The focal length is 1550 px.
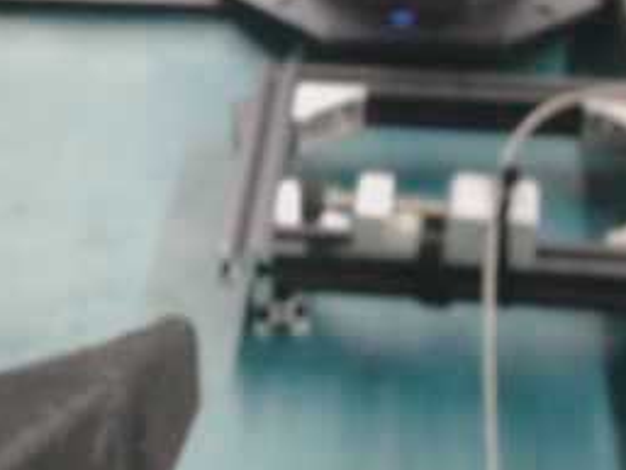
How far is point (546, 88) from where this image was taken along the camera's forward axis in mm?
682

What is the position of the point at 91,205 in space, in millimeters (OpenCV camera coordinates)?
(-91, -12, 646)

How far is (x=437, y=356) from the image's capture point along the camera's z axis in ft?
1.85

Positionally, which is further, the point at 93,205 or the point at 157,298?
the point at 93,205

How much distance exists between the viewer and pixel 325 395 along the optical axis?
54.5cm

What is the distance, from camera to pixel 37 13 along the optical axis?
79.6cm

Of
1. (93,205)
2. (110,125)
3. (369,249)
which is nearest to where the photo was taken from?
(369,249)

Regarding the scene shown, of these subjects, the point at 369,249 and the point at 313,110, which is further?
the point at 313,110

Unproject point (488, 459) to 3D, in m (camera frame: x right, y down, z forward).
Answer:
(0.059, 0.075, 0.517)

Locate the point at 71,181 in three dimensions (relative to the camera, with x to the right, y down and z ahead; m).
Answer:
(-0.102, -0.023, 0.663)

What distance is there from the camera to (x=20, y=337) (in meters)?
0.57

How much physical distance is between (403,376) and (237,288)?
80 mm

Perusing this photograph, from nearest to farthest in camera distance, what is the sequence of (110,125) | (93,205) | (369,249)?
(369,249), (93,205), (110,125)

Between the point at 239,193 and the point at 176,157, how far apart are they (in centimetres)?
9.0

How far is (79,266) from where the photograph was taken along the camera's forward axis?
2.000 ft

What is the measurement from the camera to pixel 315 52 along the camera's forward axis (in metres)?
0.76

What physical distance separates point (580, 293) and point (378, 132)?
0.17 metres

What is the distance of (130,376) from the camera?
14.1cm

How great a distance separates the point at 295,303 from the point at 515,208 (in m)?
0.09

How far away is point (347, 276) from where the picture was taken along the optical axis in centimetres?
56.2

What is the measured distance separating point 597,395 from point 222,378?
0.439 ft

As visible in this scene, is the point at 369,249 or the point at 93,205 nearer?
the point at 369,249

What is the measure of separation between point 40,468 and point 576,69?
0.67m
